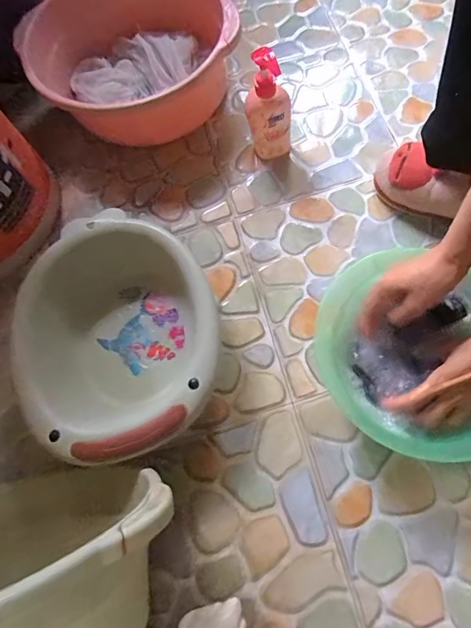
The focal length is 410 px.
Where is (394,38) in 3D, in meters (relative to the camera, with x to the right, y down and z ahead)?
(0.302, -0.525, 0.700)

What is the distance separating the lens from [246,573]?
1.684ft

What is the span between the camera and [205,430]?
56.4cm

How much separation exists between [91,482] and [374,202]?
552mm

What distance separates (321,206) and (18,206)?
43.7cm

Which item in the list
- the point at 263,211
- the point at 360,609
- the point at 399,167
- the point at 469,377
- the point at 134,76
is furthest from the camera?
the point at 134,76

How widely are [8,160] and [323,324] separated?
465 mm

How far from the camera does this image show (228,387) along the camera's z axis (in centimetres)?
57.3

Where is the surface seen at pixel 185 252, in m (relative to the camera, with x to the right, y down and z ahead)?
(-0.063, -0.084, 0.552)

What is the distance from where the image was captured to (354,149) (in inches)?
25.69

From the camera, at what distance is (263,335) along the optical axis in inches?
23.04

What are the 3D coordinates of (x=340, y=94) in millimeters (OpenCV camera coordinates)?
(189, -397, 683)

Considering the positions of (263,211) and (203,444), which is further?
(263,211)

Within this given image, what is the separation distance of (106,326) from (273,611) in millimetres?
405

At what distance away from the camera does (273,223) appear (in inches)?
24.79

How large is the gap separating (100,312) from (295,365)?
287 mm

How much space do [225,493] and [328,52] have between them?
0.757 metres

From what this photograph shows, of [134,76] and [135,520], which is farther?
[134,76]

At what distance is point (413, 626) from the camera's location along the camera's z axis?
18.37 inches

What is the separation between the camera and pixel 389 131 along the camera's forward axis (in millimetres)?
648

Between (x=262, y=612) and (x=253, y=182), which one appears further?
(x=253, y=182)

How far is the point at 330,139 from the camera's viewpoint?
0.665 meters

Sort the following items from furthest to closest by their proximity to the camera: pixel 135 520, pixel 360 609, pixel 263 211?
pixel 263 211 > pixel 360 609 > pixel 135 520
